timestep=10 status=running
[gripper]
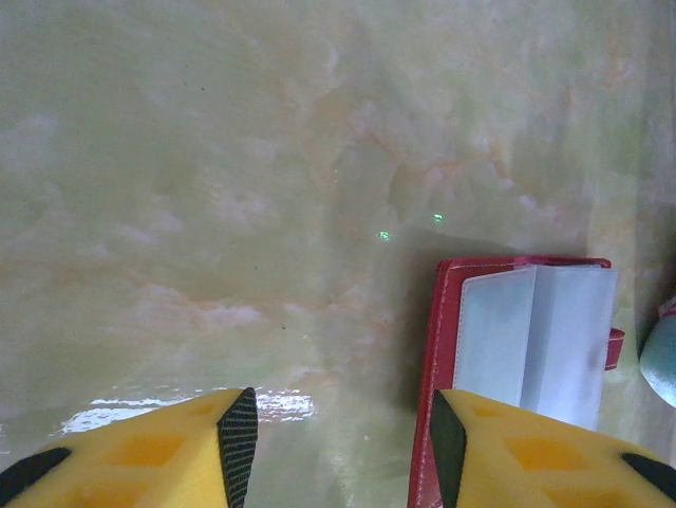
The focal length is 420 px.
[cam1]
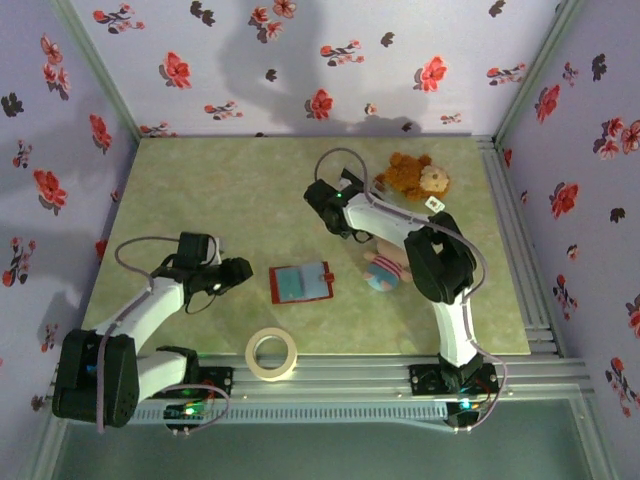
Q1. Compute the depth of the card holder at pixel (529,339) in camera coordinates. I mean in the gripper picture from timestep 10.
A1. roughly 7.8 in

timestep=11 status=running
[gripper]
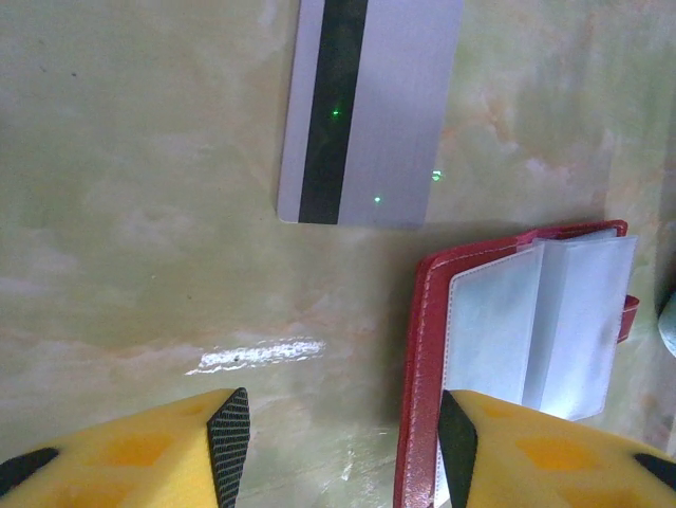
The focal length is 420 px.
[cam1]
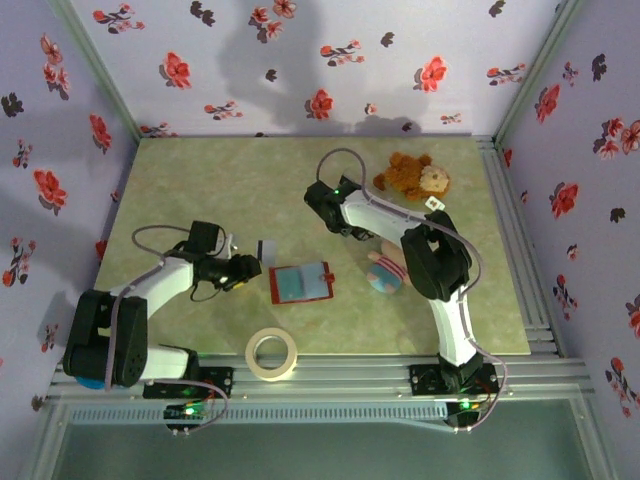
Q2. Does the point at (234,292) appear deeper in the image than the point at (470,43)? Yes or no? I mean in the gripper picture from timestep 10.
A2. no

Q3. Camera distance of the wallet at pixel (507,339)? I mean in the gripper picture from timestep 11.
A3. roughly 6.3 in

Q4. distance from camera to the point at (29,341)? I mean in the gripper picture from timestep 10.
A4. roughly 3.7 in

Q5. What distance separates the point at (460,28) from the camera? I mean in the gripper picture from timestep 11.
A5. roughly 5.0 in

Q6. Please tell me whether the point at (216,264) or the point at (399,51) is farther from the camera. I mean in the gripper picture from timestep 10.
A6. the point at (399,51)

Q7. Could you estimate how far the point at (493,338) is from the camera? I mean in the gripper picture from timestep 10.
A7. roughly 6.9 in

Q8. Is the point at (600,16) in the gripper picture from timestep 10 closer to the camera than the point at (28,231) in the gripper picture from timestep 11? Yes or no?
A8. no

